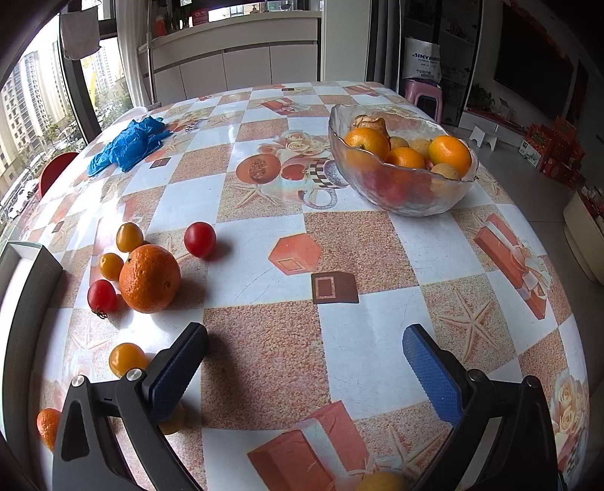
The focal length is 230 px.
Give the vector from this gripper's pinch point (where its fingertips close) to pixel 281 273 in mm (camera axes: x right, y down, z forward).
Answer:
(-13, -26, 5)

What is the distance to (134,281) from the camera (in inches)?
3.78

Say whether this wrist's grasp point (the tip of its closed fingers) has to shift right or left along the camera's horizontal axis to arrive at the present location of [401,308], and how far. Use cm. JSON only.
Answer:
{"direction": "right", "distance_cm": 5.5}

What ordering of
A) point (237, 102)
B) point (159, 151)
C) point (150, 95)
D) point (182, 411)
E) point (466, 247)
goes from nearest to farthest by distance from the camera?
point (182, 411)
point (466, 247)
point (159, 151)
point (237, 102)
point (150, 95)

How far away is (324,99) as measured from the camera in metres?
0.338

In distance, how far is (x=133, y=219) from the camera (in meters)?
0.167

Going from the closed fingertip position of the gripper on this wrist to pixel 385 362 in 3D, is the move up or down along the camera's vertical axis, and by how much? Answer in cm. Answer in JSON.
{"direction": "down", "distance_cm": 1.8}

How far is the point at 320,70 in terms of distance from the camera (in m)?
1.098

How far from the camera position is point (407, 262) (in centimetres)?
14.0

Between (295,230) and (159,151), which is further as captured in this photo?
(159,151)

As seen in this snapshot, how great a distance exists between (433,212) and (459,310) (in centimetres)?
7.4

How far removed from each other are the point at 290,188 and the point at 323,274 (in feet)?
0.277

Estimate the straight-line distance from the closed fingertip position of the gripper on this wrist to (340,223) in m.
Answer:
0.071

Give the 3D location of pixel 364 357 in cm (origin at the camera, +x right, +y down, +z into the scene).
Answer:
(3.0, 5.0, 10.7)

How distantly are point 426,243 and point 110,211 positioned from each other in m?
0.293

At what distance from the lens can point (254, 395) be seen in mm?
95

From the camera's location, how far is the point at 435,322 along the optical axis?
11.5cm

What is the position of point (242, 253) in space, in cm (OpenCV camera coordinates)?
(-3.9, -0.3, 14.4)

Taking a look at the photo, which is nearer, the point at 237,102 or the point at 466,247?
the point at 466,247

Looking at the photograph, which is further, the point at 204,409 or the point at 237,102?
the point at 237,102

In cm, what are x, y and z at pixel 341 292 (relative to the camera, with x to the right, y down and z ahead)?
(2.1, 1.9, 12.8)

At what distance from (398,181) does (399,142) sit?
3.23 inches

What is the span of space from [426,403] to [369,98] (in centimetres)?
45.7

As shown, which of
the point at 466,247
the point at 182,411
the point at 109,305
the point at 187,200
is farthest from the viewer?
the point at 187,200

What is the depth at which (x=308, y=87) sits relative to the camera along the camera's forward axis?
39.8 cm

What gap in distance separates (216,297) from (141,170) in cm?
21.8

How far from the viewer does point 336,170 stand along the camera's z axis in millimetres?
199
